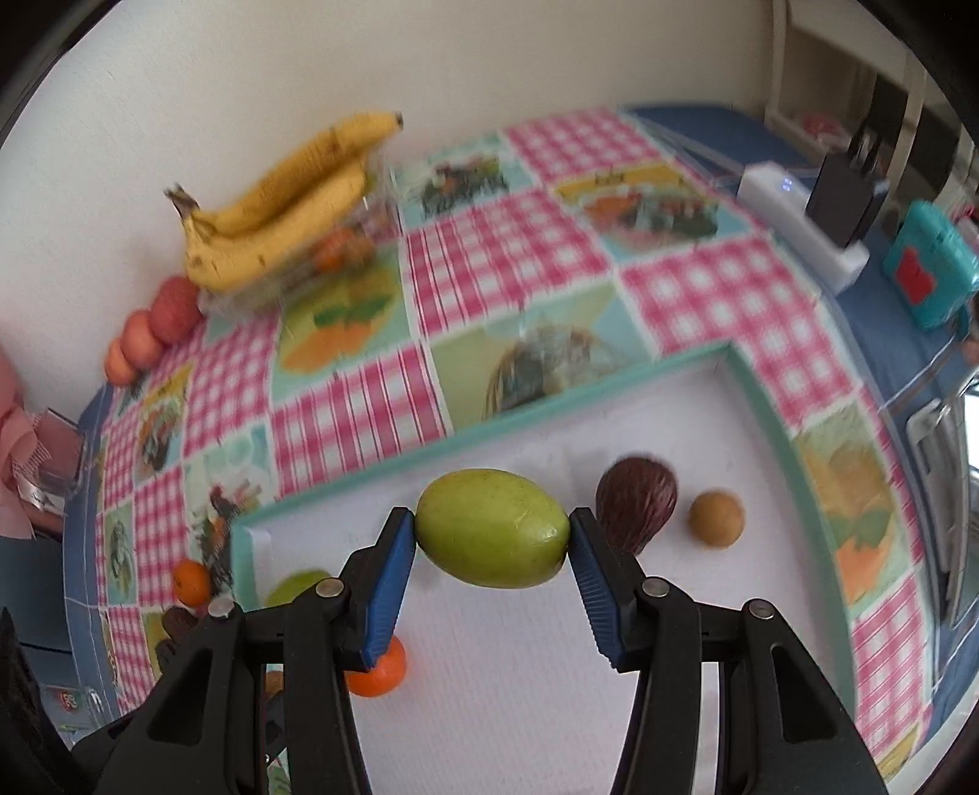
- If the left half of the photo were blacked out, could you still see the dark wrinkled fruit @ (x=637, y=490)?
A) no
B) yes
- B)
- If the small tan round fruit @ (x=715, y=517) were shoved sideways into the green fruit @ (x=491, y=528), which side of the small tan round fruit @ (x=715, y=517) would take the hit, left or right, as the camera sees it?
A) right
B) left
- B)
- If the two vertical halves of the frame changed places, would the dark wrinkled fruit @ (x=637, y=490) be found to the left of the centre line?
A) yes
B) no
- A)
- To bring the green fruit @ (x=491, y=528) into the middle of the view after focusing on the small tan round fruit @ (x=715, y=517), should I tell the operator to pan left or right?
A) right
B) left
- B)
